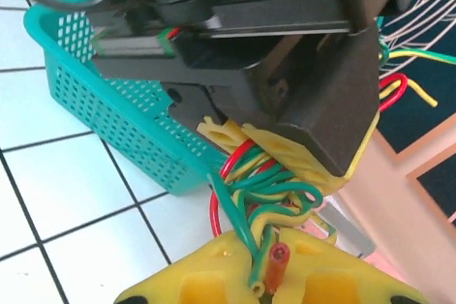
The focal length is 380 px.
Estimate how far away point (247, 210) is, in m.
0.11
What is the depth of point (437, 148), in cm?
53.4
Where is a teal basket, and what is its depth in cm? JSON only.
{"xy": [126, 111], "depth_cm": 34.5}
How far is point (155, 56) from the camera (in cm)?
10.6
